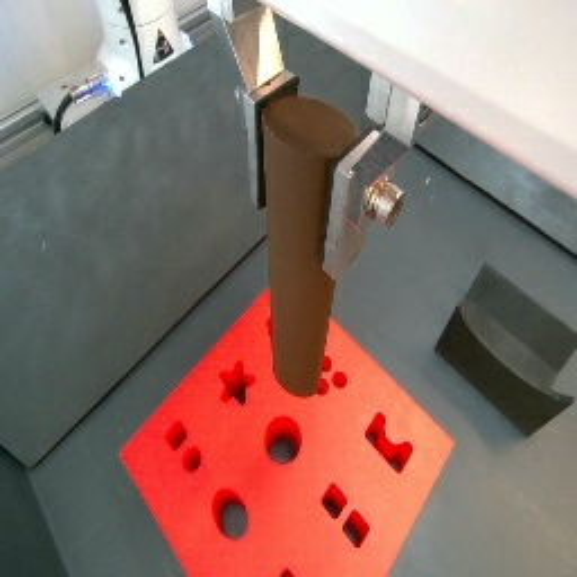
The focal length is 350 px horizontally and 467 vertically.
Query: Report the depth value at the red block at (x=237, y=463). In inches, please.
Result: 13.0 inches.
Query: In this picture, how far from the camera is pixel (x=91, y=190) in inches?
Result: 15.4 inches.
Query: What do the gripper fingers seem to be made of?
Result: Metal
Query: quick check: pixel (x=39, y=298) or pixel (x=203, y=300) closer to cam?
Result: Pixel (x=39, y=298).
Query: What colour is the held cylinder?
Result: Brown
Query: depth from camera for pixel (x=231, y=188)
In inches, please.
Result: 18.7 inches.
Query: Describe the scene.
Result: A gripper with metal fingers holds a long cylinder above a flat board with variously shaped holes cut into it. A dark block with a curved, scooped side rests on the grey surface to the right. Part of a white machine with a cable is visible at the upper left.
